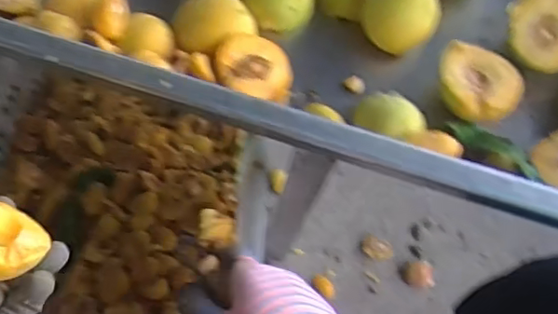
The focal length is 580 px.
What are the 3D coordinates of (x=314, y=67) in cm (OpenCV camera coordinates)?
(2.9, -7.4, 49.1)

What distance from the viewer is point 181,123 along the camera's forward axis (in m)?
0.838

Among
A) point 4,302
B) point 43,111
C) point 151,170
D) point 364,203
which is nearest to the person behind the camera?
point 4,302

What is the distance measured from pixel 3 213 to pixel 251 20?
0.245 m

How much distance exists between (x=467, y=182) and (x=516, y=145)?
8.3 centimetres

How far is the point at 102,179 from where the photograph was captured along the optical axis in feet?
2.230

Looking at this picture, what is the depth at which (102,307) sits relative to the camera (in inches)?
24.02

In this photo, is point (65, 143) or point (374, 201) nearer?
point (65, 143)

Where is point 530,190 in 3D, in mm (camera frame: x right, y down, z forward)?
(167, 23, 404)

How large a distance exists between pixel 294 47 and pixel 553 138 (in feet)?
0.699

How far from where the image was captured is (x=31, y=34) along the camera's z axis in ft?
1.328

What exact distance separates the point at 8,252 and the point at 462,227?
707 mm

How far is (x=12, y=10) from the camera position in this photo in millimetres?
464

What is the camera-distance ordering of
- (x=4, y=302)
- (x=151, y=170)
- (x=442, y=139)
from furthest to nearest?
(x=151, y=170) → (x=442, y=139) → (x=4, y=302)

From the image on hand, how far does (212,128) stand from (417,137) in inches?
17.50

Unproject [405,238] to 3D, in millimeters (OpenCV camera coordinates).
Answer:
(190, 125, 893)

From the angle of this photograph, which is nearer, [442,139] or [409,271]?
[442,139]

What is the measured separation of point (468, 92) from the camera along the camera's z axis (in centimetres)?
45.3

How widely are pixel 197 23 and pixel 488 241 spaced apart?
2.022 feet

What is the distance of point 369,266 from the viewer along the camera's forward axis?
2.788 ft

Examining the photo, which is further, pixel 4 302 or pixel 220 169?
pixel 220 169

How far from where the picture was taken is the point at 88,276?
624 mm

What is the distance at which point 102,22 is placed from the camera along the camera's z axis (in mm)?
437
